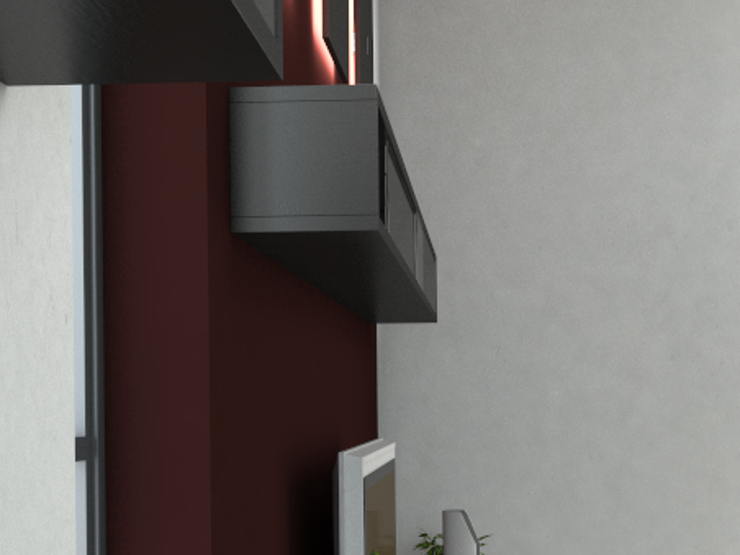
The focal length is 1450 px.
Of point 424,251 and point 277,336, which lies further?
point 424,251

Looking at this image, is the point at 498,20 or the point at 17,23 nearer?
the point at 17,23

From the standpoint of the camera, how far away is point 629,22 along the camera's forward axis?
23.0ft

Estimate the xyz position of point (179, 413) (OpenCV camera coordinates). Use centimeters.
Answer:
(-36, 26, 275)

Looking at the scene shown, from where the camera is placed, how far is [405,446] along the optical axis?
693cm

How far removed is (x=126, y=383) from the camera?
9.05 feet

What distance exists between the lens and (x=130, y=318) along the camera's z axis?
277 cm

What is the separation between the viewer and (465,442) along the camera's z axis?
691cm

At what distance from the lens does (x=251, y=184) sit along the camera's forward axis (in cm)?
303

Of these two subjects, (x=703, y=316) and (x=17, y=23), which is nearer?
(x=17, y=23)

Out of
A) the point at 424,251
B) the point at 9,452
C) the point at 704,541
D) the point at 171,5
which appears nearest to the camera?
the point at 171,5

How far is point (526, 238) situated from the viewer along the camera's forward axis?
6.97 meters

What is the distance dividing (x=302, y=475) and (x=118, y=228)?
1.47m

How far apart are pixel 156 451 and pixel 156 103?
656mm

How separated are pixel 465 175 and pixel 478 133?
214mm

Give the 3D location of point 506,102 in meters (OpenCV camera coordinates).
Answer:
(0.66, -0.84, 7.03)

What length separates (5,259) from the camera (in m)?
1.61

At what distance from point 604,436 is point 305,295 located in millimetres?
3010

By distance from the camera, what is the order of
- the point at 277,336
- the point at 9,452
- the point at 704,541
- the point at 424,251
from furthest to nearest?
the point at 704,541 → the point at 424,251 → the point at 277,336 → the point at 9,452

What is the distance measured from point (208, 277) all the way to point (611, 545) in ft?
14.7

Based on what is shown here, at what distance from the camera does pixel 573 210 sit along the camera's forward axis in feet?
22.8

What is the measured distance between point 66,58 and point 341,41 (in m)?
3.48

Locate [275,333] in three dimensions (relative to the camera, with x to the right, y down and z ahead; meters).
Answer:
(-0.23, 0.14, 3.63)
